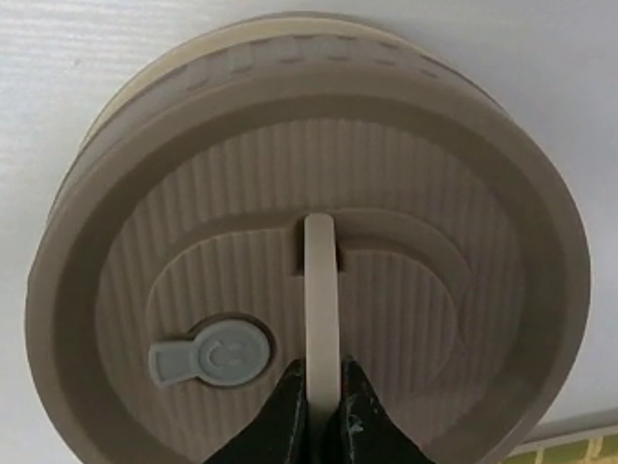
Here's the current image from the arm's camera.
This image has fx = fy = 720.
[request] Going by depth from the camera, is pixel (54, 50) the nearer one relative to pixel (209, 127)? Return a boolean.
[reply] False
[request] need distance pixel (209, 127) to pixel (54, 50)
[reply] I'd say 3.5 inches.
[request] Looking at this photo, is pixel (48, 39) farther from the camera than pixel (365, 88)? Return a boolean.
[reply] True
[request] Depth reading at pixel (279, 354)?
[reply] 5.8 inches.
